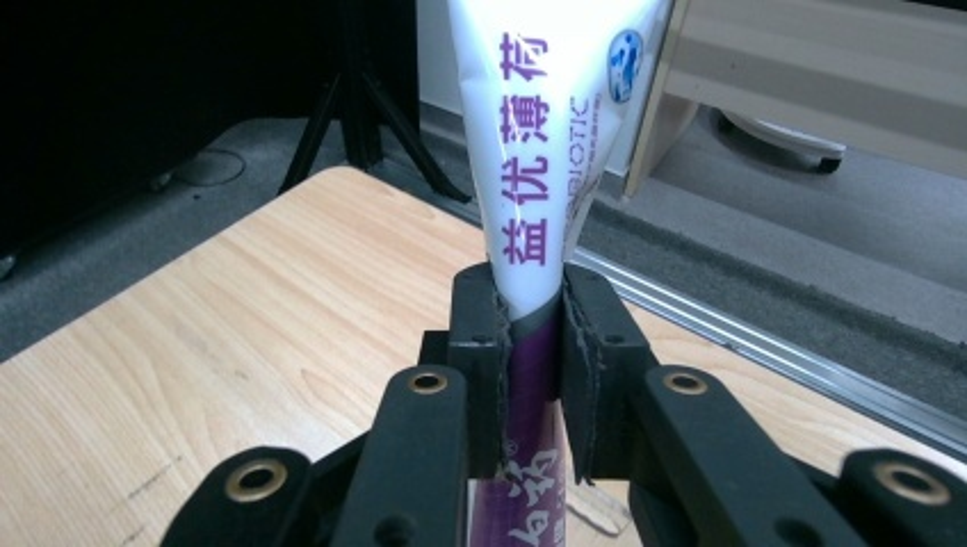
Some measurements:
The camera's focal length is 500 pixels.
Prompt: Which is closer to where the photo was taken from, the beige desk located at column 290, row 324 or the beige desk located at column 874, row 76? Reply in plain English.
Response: Weighing the beige desk located at column 290, row 324 against the beige desk located at column 874, row 76 for camera distance, the nearer is the beige desk located at column 290, row 324.

